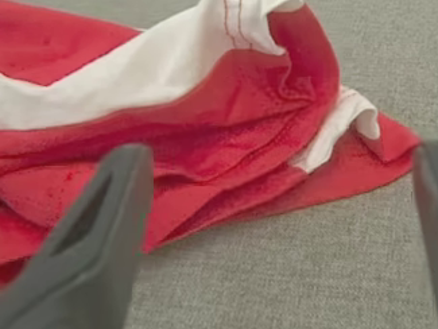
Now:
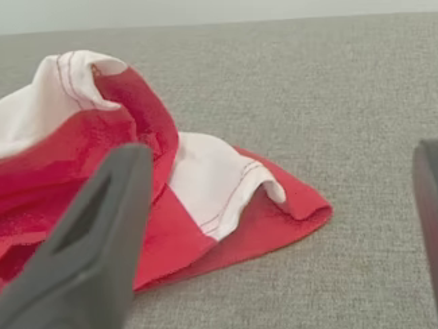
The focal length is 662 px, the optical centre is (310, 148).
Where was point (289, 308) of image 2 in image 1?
[366, 256]
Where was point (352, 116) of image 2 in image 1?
out of view
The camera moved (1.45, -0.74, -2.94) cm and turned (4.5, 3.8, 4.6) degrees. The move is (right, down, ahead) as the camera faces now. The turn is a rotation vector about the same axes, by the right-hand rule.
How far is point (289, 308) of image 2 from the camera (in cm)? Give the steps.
In image 1: (366, 256)
Lens distortion: small
Without the rotation = (366, 256) rotated by (-4.5, -3.8, -4.6) degrees = (333, 306)
Shift in x = 333 - 289 = 44 px
Pixels from centre = 333 - 310 = 23 px
Depth = (focal length · move right - pixels from centre · move ahead) / shift = (662 · 1.45 - 23 · (-2.94)) / 44 = (959.9 - (-67.62)) / 44 = 1027.52 / 44 = 23.4 cm
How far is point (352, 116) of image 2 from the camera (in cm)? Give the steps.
In image 1: out of view, so can't triangulate
Depth ≈ 32.7 cm
